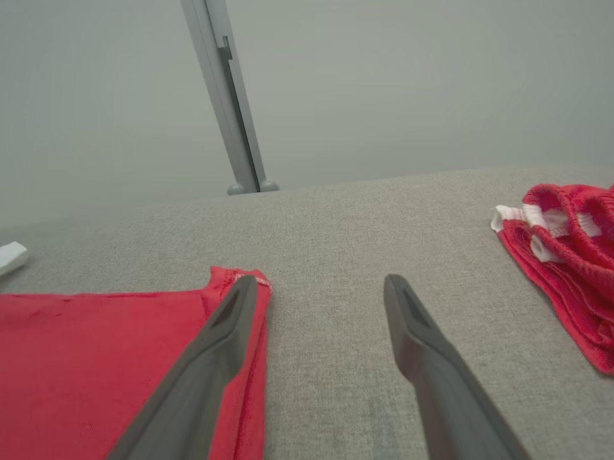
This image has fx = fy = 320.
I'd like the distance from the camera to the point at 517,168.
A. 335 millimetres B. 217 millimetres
A.
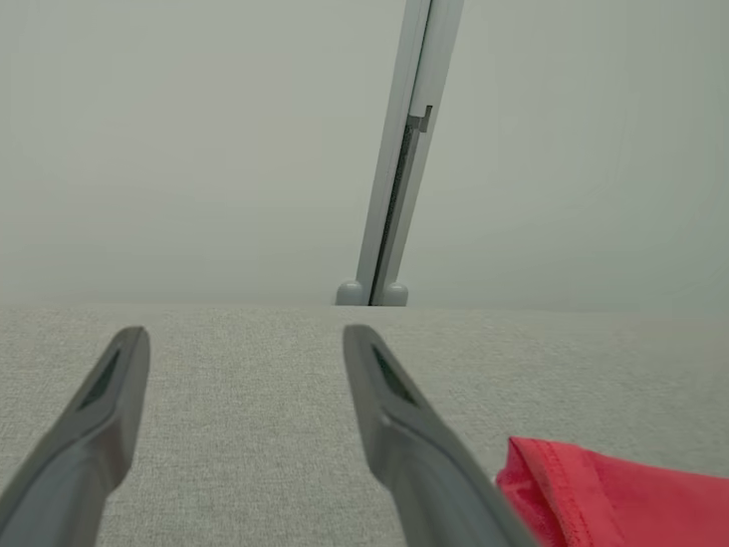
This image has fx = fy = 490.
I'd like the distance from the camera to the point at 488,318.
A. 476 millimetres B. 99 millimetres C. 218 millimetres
A.
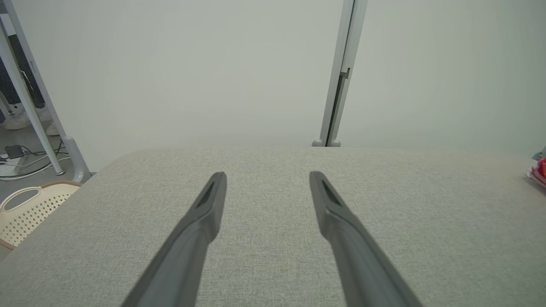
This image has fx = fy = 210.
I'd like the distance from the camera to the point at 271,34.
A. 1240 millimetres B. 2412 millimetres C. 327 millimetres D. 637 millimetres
D.
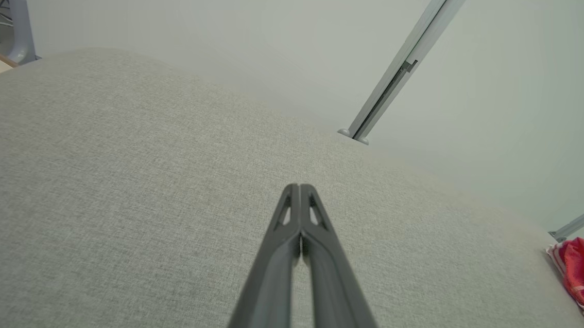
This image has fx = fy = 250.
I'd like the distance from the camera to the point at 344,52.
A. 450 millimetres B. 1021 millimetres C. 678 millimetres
C.
